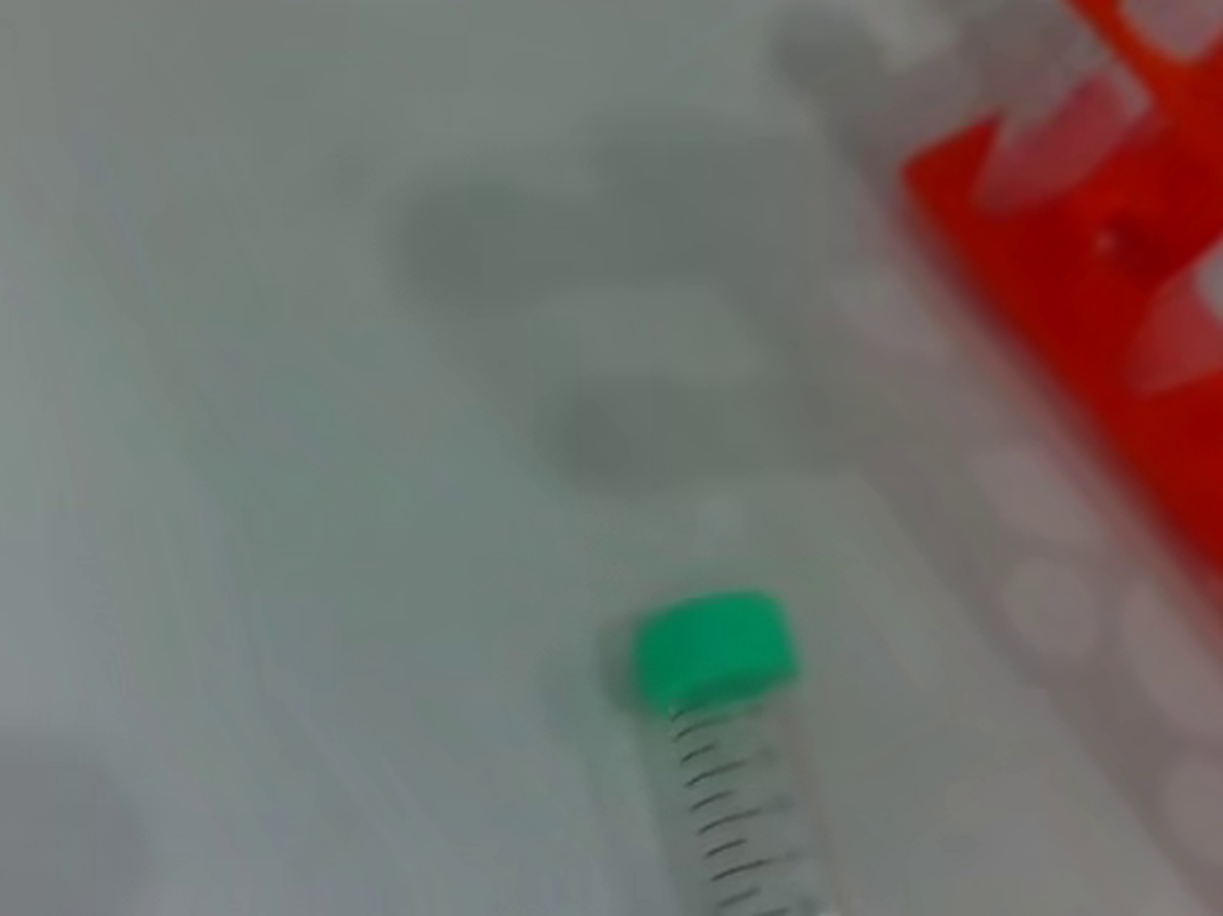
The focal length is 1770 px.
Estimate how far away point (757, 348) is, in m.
0.267
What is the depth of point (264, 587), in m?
0.225
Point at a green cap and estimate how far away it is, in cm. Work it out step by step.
Location: (713, 651)
Edges: (635, 670), (788, 632)
Size in pixels = sqrt((788 - 635)**2 + (670 - 632)**2) = 158 px
Physical size ~ 2.0 cm
Depth = focal length * physical size / size in pixels = 1770 * 2.0 / 158 = 22.4 cm
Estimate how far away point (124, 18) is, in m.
0.259
